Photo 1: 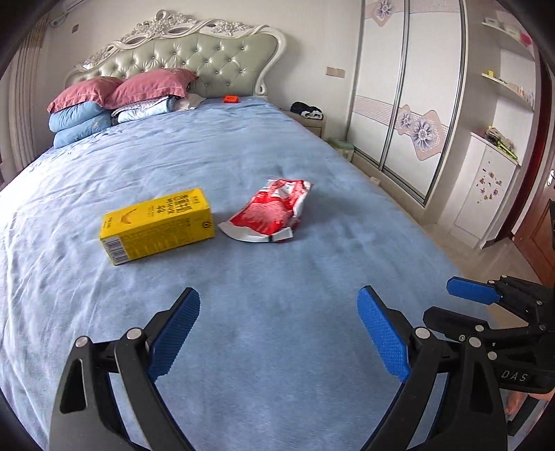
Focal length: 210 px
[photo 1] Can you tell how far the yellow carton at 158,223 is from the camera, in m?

approximately 0.179 meters

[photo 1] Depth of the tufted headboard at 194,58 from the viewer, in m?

approximately 1.183 meters

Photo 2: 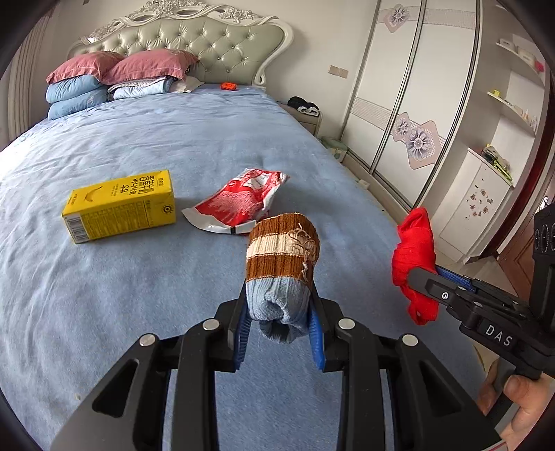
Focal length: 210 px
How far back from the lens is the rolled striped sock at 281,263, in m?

approximately 0.098 meters

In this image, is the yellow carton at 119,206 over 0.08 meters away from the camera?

yep

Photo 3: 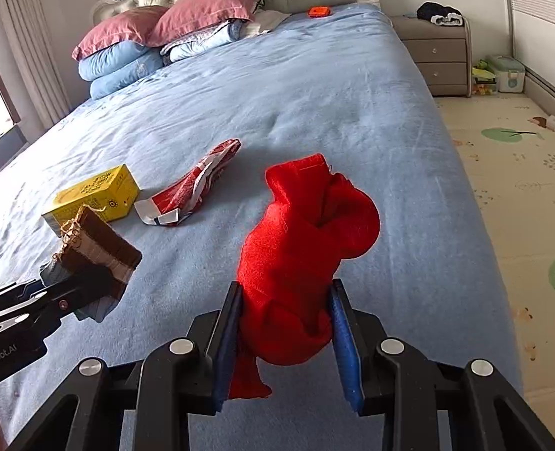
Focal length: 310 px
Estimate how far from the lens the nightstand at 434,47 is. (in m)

approximately 1.211 meters

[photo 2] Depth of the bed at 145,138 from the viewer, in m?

approximately 0.366 meters

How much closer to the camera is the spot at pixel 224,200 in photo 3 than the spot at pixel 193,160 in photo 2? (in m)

0.047 meters

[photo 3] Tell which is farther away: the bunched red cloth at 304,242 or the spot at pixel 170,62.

the spot at pixel 170,62

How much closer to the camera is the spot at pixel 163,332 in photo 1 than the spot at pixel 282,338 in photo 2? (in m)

0.031 meters

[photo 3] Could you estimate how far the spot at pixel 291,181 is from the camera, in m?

approximately 0.119 meters

